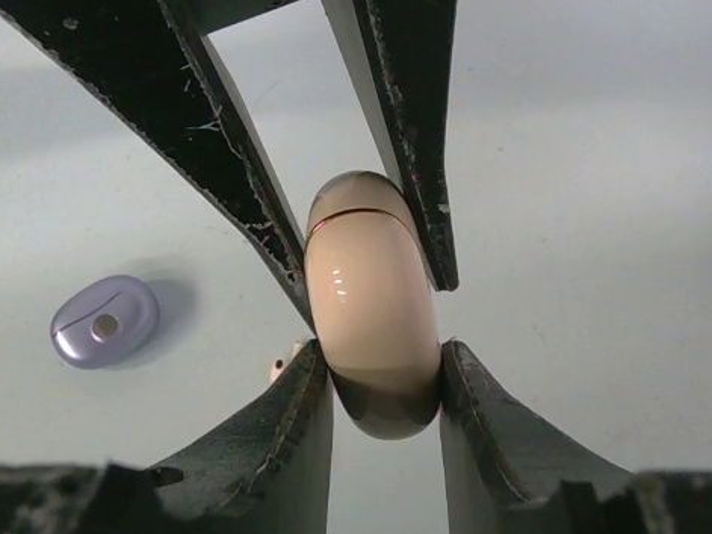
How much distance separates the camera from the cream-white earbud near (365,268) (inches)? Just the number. 4.6
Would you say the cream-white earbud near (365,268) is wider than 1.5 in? no
